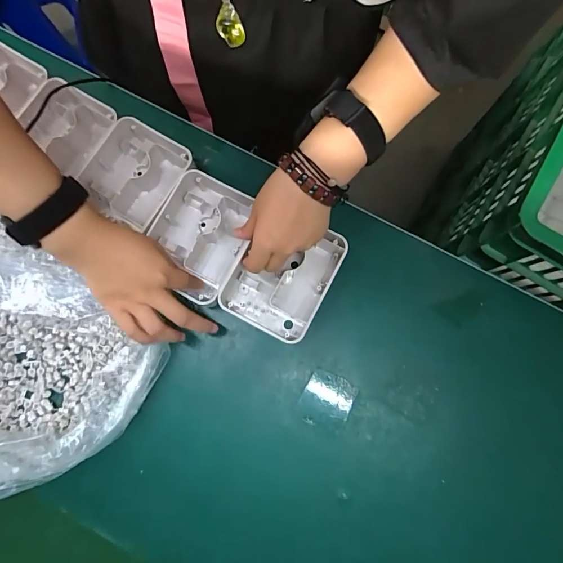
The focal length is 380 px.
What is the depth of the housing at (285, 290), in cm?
42.0
